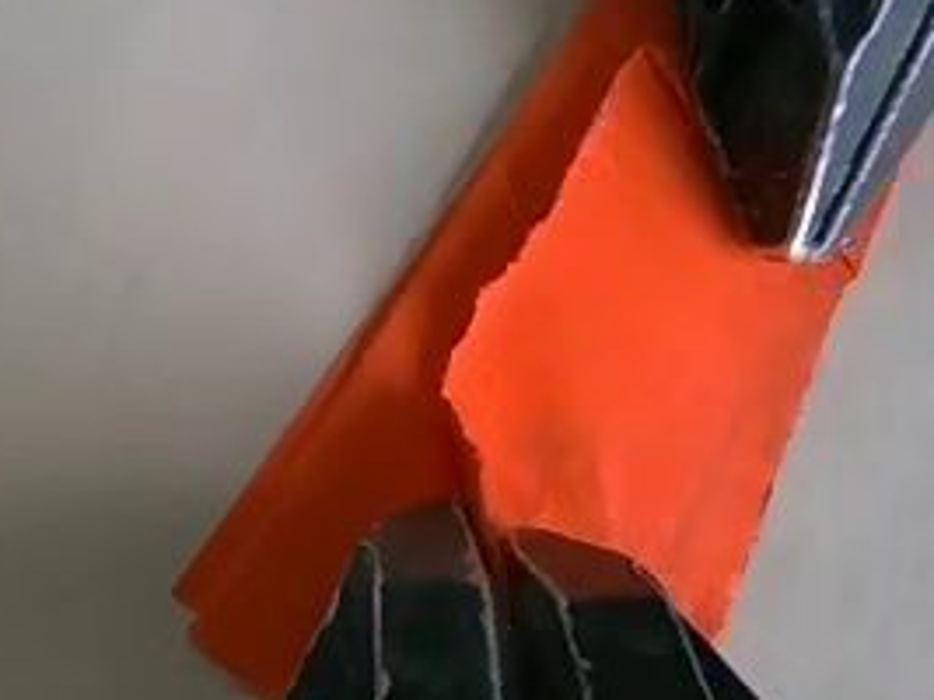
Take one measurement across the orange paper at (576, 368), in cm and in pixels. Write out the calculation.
True span ~ 3.9 cm
Endpoints: (419, 257), (765, 501)
Span in the image = sqrt((765 - 419)**2 + (501 - 257)**2) = 423 px
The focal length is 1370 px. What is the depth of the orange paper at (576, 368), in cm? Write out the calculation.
Depth = focal length * true span / span in the image = 1370 * 3.9 / 423 = 12.6 cm
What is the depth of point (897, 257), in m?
0.151
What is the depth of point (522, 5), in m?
0.153
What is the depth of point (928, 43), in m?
0.129
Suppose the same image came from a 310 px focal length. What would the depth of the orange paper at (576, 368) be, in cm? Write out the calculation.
Depth = focal length * true span / span in the image = 310 * 3.9 / 423 = 2.9 cm
